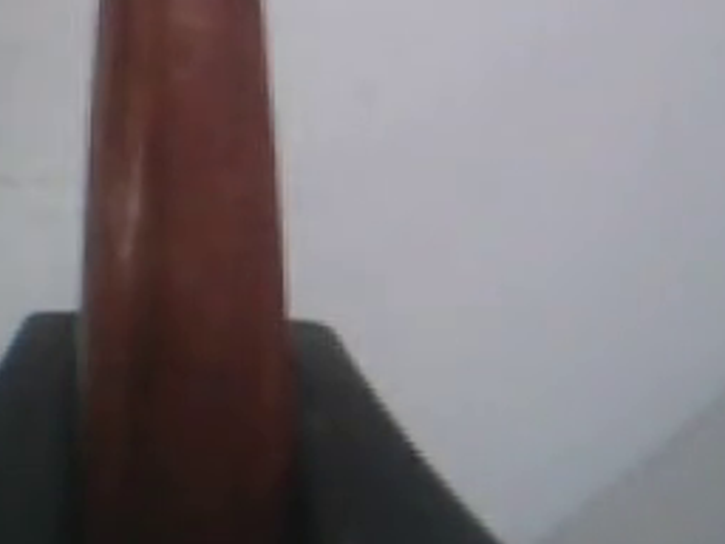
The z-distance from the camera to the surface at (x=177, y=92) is 0.100 m.
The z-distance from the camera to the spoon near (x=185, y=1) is 0.100 m.
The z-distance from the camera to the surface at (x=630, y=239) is 0.500 m.
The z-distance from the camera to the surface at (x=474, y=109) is 0.389 m.
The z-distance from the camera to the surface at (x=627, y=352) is 0.548 m.
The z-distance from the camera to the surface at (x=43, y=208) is 0.288 m.
